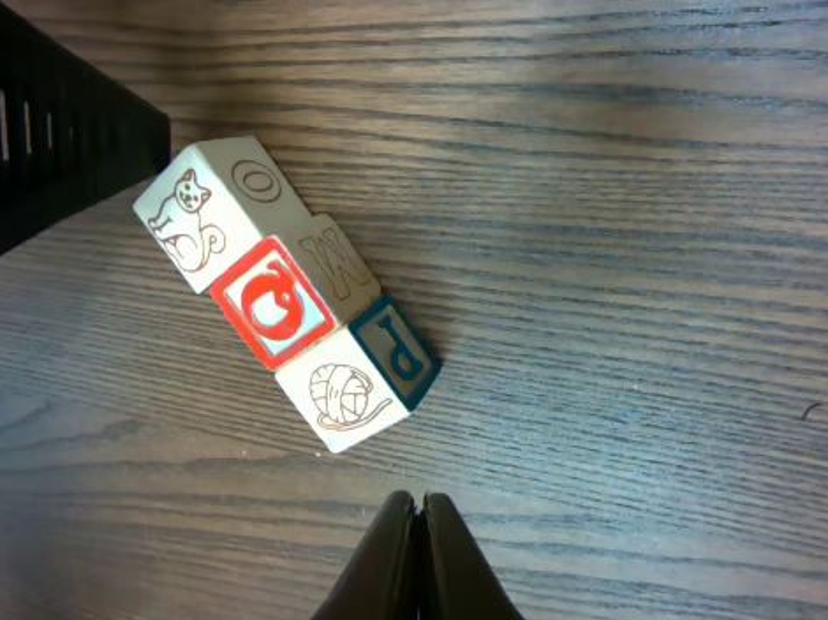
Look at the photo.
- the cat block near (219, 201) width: 3.9 cm
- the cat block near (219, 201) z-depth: 14.6 cm
